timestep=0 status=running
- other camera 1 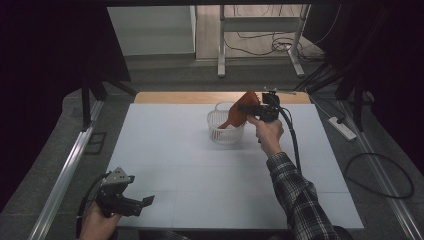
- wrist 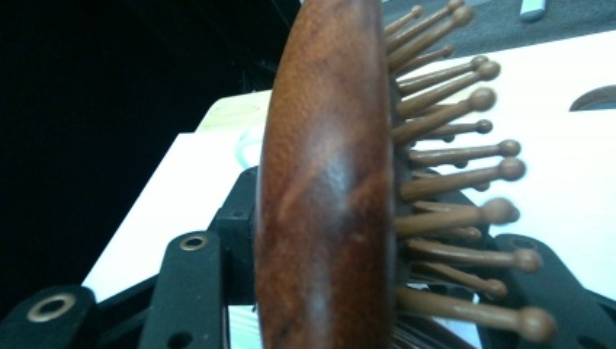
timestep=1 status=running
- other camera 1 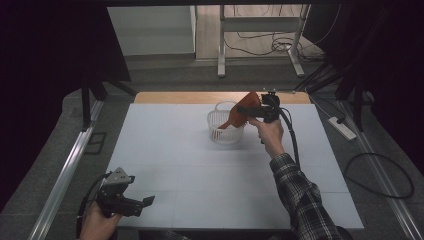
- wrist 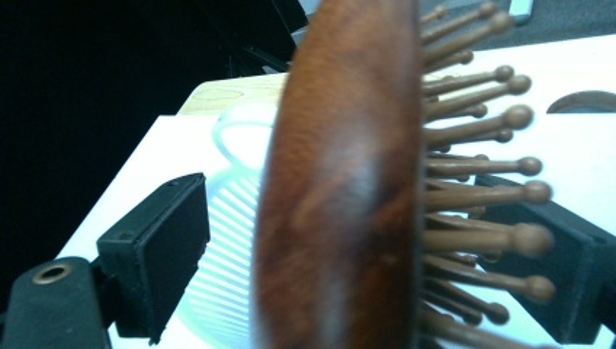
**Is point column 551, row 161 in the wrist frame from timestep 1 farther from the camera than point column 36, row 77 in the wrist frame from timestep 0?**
No

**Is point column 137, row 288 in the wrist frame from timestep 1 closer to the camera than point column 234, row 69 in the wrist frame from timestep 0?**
Yes

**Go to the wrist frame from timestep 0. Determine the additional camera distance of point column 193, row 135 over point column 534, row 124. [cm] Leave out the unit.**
28.7

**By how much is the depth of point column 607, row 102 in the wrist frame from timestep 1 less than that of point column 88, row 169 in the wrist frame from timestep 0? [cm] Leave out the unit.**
78.2

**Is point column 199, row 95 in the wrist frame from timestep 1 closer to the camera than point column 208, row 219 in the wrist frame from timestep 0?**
No

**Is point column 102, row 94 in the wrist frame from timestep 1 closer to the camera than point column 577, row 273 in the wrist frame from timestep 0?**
No

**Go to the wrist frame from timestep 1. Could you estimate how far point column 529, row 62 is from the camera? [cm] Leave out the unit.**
27.5

